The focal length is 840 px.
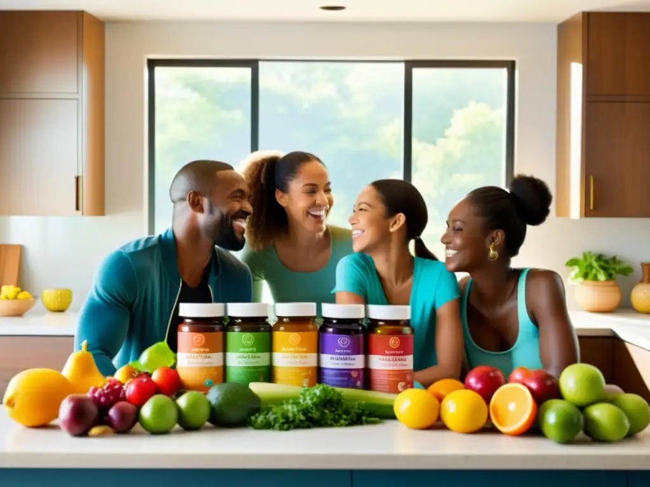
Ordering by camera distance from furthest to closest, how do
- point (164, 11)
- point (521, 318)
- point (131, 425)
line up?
1. point (164, 11)
2. point (521, 318)
3. point (131, 425)

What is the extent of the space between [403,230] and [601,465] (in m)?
0.80

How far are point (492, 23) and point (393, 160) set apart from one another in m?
0.86

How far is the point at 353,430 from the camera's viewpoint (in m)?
1.61

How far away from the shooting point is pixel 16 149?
406 centimetres

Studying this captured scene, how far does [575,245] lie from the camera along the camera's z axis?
4344 mm

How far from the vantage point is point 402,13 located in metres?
4.07

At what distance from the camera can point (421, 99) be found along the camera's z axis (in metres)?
4.43

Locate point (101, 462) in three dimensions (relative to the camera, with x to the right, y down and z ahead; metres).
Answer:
(-0.38, 0.37, 1.43)

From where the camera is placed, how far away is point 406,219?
2.07m

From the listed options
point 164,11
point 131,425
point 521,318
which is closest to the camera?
point 131,425

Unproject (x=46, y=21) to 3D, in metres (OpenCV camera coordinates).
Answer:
(-1.33, -1.06, 4.01)

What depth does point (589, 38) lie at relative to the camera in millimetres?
3990

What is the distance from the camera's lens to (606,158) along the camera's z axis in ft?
13.2

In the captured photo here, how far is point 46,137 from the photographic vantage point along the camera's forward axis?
13.3ft

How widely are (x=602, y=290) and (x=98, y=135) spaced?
262cm

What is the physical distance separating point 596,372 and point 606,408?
0.08 m

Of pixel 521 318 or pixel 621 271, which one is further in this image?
pixel 621 271

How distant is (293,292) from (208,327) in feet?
2.91

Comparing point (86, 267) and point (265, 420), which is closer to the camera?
point (265, 420)

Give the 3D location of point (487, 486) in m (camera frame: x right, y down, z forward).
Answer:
(0.29, 0.43, 1.47)

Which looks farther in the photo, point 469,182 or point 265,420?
point 469,182

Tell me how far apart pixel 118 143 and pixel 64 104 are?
0.38m
